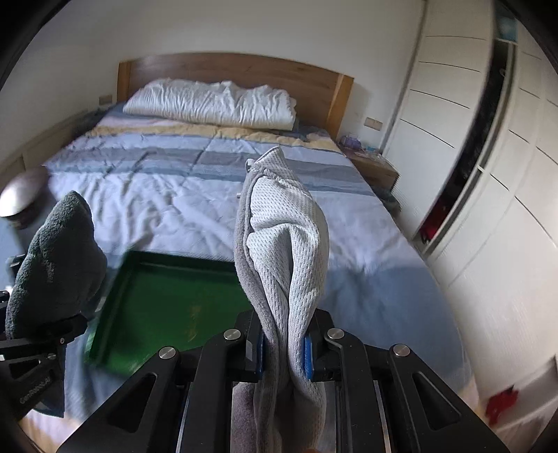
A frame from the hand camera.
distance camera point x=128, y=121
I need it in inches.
36.2 in.
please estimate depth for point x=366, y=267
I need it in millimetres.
453 mm.
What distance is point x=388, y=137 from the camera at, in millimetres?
1569 mm.
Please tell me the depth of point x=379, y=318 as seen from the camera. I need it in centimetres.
35.4 cm.
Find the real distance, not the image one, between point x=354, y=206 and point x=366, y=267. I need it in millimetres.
246 mm.
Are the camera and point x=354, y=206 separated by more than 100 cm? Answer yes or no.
No.
